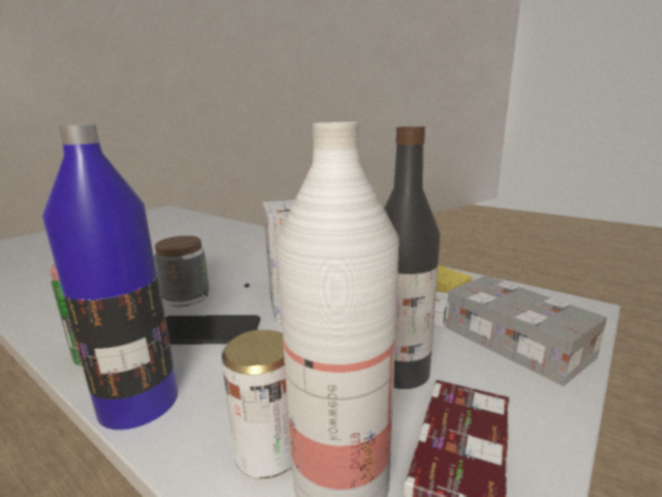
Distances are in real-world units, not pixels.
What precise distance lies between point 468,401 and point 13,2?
2826 millimetres

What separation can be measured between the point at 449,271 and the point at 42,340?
26.45 inches

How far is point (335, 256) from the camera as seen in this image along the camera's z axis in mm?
245

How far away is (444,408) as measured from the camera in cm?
34.7

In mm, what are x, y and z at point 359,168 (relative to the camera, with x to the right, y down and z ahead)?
(19, -53, 261)

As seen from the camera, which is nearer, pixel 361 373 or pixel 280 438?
pixel 361 373

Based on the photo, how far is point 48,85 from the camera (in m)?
2.214

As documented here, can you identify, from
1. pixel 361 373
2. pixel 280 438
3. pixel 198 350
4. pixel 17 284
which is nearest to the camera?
pixel 361 373

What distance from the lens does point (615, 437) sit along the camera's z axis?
1419mm

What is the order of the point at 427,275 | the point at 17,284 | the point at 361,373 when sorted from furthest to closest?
the point at 17,284
the point at 427,275
the point at 361,373

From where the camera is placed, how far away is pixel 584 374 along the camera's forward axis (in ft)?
1.626

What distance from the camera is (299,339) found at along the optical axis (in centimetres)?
27.5

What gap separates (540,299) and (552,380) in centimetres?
11.6

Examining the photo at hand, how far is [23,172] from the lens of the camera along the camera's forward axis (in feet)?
7.373

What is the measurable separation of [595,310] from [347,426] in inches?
21.96

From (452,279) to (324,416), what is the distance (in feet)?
1.526

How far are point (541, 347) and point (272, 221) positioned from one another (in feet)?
1.275

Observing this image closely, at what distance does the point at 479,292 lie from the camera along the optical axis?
57.9cm

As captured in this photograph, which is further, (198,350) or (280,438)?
(198,350)

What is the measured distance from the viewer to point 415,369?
1.536 feet

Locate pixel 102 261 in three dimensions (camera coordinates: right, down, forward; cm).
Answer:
(-21.1, 1.2, 36.5)

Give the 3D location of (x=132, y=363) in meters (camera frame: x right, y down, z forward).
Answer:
(-0.203, 0.118, 0.405)
